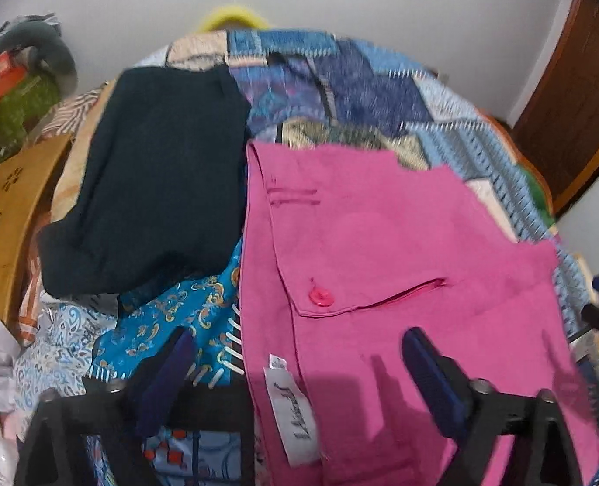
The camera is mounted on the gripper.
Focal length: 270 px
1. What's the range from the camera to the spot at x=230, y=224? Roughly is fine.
roughly 8 in
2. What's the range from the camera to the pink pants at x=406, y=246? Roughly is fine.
roughly 9 in
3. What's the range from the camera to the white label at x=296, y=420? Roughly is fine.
roughly 4 in
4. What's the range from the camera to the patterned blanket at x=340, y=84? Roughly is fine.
roughly 18 in
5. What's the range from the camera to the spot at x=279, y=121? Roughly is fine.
roughly 13 in
